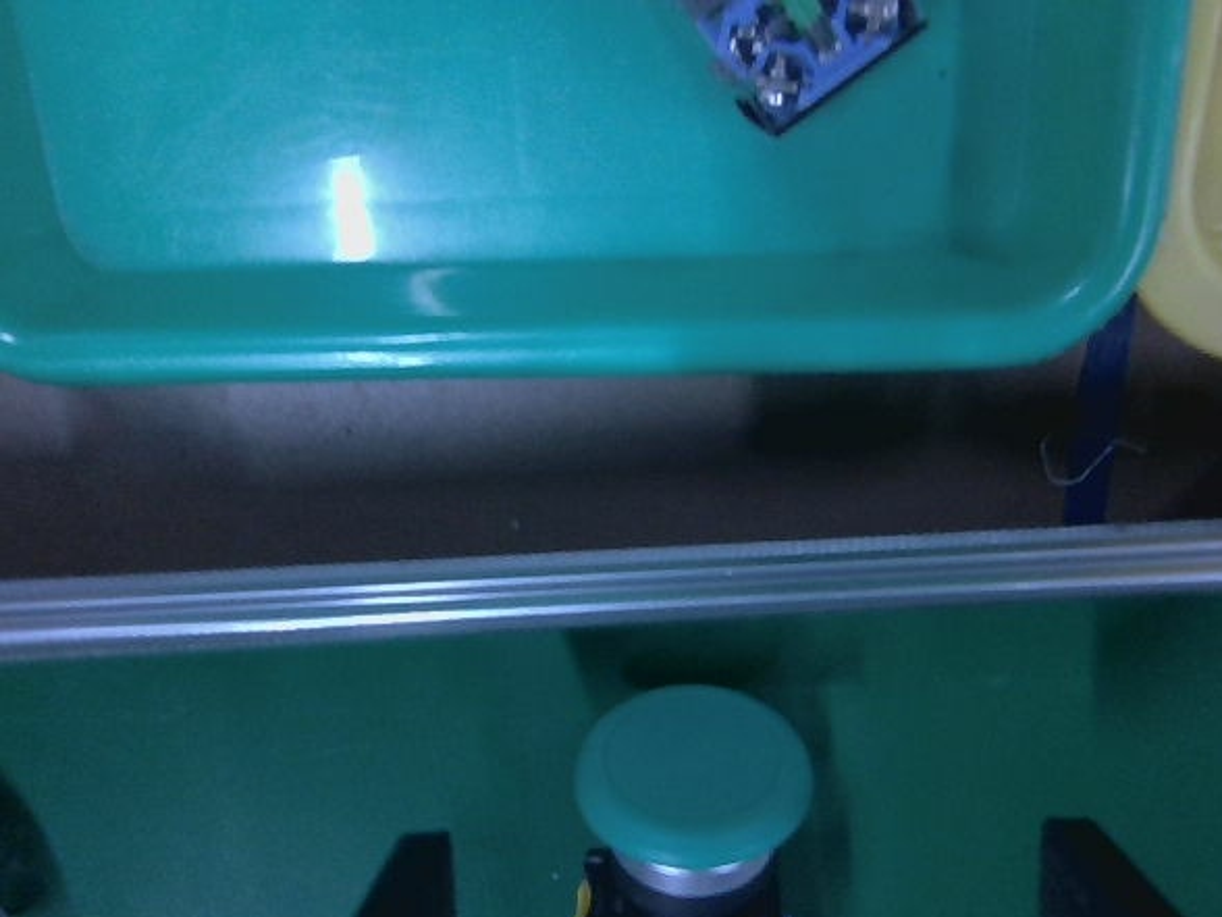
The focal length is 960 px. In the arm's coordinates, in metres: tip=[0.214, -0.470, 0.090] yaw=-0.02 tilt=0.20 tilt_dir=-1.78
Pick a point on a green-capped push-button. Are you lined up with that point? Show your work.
Green-capped push-button: at (695, 778)
Where the gripper would land: (741, 844)
Offset right in the picture ≈ -0.008 m
Offset up in the picture ≈ 0.007 m
Picture right, in the arm's axes = (cos(yaw), sin(yaw)) = (cos(-0.02), sin(-0.02)) = (1.000, -0.020)
Picture up, in the arm's axes = (-sin(yaw), cos(yaw)) = (0.020, 1.000)
Move = offset right * picture right + offset up * picture up = -0.008 * (1.000, -0.020) + 0.007 * (0.020, 1.000) = (-0.008, 0.007) m
Target = tip + move = (0.214, -0.470) + (-0.008, 0.007) = (0.206, -0.463) m
Distance to move = sqrt((-0.008)^2 + 0.007^2) = 0.011 m
Lined up (within 0.02 m)? 0.011 < 0.02, so yes
